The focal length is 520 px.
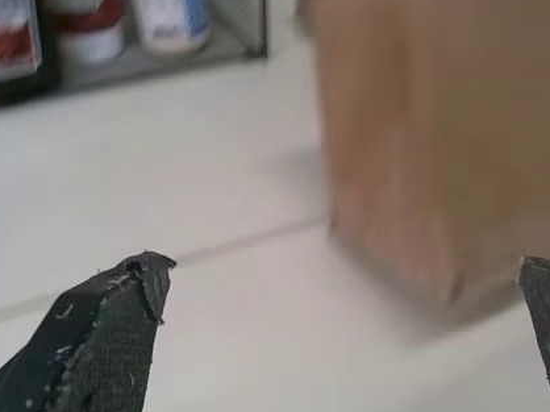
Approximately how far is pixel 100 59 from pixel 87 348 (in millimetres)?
417

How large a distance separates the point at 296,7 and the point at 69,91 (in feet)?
0.710

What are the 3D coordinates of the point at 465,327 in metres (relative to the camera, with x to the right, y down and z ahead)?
(0.090, 0.058, 0.239)

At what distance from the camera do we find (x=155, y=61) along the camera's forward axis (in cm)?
44.1

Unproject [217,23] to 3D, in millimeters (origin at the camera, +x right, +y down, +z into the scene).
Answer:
(-54, -172, 498)

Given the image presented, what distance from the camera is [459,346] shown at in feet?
0.754

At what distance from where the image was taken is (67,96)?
1.326 feet

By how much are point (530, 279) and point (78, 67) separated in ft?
1.361

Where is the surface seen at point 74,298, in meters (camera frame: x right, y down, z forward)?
(-0.030, 0.014, 0.078)

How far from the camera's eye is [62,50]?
1.424 ft

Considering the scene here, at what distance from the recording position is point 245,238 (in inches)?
11.41

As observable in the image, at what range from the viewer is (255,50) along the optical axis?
0.451 m

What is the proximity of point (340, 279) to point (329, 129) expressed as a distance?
7.8cm

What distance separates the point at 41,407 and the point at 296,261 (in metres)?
0.221

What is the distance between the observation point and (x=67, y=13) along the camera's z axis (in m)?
0.415

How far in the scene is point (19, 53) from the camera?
0.380 metres

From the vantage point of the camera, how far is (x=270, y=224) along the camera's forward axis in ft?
0.976
